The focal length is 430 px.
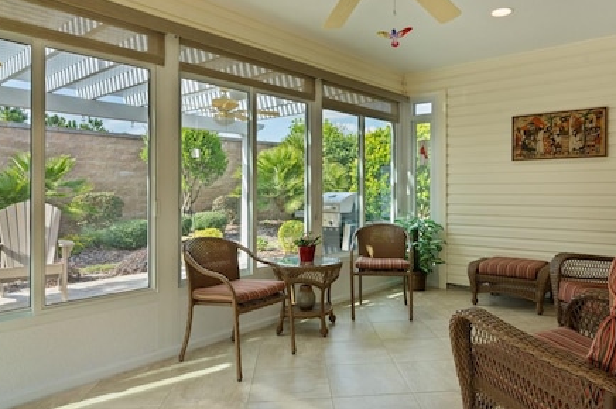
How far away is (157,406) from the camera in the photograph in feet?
8.53

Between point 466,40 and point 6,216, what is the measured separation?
13.9 feet

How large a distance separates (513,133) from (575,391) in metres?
4.02

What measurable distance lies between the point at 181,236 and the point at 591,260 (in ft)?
11.9

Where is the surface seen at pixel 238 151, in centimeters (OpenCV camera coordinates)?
(-63, -49, 404)

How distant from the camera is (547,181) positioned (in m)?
4.66

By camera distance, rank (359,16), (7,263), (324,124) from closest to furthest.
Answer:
1. (7,263)
2. (359,16)
3. (324,124)

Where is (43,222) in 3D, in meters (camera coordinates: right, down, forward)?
(-1.67, 0.11, 2.89)

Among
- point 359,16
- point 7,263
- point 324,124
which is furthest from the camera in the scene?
point 324,124

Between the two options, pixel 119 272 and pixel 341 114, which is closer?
pixel 119 272

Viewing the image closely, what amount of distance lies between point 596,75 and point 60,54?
4835mm

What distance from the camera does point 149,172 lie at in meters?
3.40

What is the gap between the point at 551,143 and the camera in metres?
4.61

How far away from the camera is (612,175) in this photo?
4222 mm

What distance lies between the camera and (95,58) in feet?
10.3

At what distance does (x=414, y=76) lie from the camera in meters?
5.72

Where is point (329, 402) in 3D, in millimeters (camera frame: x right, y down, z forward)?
(136, 1174, 2558)

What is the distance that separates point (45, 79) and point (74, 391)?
200 centimetres

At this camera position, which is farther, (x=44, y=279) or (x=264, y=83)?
(x=264, y=83)

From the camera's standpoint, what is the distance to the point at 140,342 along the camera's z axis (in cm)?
328

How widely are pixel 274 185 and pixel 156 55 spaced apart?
5.21 feet

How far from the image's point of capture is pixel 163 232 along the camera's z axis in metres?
3.43

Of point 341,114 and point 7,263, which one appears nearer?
point 7,263
